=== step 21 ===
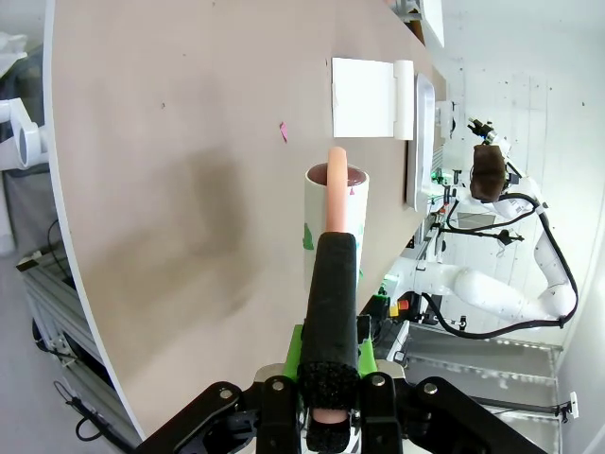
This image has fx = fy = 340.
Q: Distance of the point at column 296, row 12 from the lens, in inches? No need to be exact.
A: roughly 12 inches
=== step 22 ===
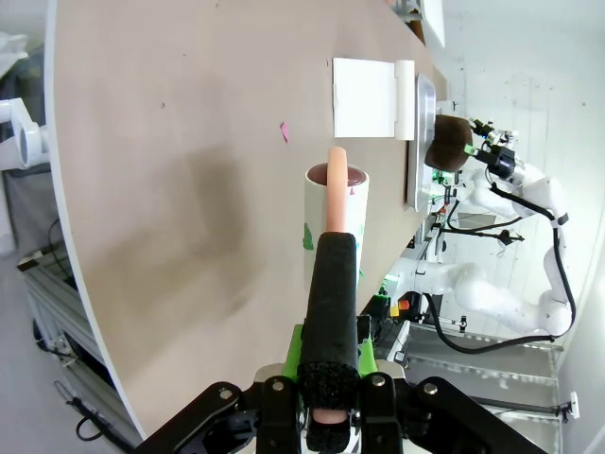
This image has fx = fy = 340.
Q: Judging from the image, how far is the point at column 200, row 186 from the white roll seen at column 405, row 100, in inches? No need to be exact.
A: roughly 12 inches
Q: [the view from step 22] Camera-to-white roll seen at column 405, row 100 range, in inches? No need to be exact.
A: roughly 16 inches
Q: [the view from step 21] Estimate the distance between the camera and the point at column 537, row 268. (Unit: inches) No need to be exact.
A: roughly 128 inches
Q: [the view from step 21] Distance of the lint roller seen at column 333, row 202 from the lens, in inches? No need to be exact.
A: roughly 8 inches
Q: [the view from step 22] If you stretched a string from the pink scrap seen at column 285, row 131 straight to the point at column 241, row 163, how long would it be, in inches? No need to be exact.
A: roughly 3 inches
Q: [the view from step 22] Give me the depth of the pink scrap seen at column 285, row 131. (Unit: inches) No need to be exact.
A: roughly 13 inches
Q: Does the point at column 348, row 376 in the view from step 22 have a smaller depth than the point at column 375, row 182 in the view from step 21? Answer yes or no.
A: yes
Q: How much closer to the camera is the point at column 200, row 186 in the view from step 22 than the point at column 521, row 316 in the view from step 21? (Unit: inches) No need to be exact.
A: 27 inches
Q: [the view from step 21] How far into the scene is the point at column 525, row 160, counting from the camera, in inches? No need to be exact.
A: roughly 125 inches
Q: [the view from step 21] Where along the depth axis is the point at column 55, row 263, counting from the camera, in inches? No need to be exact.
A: roughly 30 inches
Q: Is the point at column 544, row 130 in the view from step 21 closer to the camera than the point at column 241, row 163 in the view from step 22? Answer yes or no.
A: no
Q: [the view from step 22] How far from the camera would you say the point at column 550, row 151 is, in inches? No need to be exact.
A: roughly 117 inches
